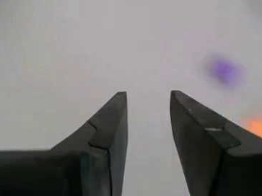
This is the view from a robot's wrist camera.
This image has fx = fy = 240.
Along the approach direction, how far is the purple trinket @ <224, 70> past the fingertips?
10.6 centimeters
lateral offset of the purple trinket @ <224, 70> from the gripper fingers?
8.1 centimeters right
